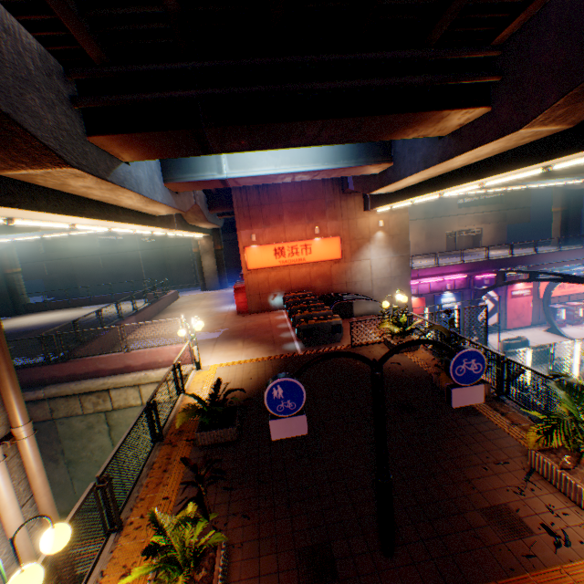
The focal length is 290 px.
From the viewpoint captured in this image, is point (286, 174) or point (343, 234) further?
point (343, 234)

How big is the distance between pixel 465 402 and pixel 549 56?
7.02 m

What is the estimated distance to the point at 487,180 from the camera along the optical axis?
10.1m

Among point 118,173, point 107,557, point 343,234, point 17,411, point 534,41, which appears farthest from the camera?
point 343,234

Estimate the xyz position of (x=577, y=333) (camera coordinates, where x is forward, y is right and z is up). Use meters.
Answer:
(26.14, 25.53, -3.72)

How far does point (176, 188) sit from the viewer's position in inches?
505

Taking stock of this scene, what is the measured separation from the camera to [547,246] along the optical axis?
129ft

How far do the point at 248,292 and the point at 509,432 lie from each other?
16.3 metres

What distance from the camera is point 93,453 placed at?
42.1ft

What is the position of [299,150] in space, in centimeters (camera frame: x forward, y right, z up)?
(1214, 32, 590)

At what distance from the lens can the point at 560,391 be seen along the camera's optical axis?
5.56 m

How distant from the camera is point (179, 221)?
19047 millimetres

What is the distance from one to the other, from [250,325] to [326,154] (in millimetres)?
10443

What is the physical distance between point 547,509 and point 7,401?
8690 mm

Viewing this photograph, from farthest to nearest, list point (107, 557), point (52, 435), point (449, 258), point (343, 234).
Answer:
point (449, 258) → point (343, 234) → point (52, 435) → point (107, 557)

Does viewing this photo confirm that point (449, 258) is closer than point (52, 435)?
No

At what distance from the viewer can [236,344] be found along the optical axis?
14805 mm

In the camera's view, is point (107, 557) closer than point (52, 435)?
Yes

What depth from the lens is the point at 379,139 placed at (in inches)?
353

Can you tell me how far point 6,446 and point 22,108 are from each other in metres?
5.19

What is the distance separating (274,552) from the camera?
4773mm

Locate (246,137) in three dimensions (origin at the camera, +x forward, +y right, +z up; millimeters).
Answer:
(7547, -1167, 3997)

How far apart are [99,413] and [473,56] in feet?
57.3
